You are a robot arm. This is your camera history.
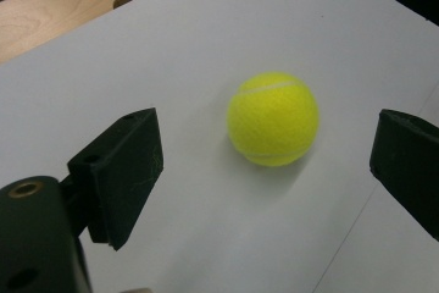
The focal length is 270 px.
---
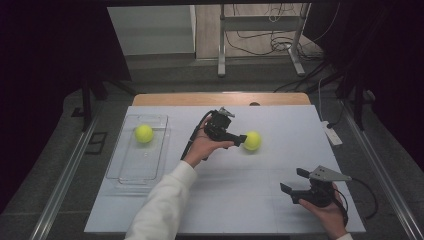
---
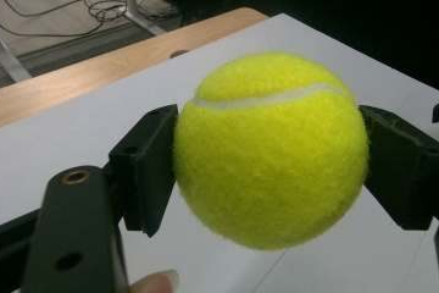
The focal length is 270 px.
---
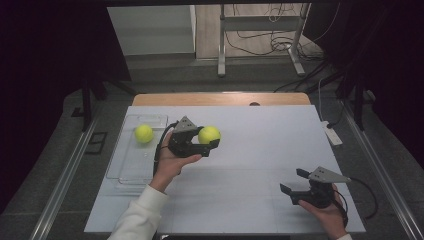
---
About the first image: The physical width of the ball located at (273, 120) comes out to 6.3 cm.
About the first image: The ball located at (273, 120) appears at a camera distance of 16.5 cm.
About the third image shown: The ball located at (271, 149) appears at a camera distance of 7.5 cm.
